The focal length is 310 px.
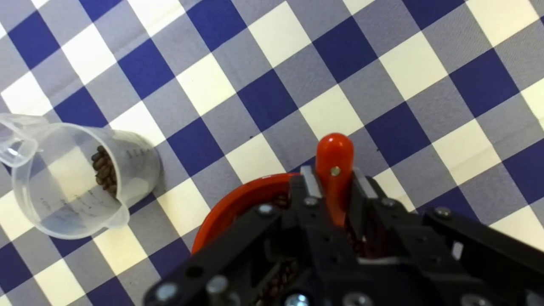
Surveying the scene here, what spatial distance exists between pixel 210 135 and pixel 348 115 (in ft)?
0.417

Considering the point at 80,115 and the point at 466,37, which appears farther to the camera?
the point at 80,115

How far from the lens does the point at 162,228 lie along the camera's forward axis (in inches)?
12.01

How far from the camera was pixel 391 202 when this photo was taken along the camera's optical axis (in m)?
0.131

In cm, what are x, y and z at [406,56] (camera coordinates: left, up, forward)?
(-11.5, 8.3, 26.6)

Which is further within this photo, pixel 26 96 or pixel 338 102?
pixel 26 96

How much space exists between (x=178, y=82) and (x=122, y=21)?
7.7 centimetres

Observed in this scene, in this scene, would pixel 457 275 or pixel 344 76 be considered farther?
pixel 344 76

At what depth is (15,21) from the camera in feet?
0.992

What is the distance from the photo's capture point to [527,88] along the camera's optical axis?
10.14 inches

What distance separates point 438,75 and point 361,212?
0.189 m

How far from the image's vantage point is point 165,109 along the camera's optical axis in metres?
0.293

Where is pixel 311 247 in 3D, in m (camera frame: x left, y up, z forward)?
(-0.012, -0.029, 0.095)

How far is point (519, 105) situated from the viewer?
259mm

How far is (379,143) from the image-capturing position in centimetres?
27.5

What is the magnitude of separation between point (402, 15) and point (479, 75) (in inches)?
3.21

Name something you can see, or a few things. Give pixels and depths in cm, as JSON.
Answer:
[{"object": "spoon", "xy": [335, 155], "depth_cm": 15.3}]

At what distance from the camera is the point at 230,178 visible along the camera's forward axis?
0.960ft
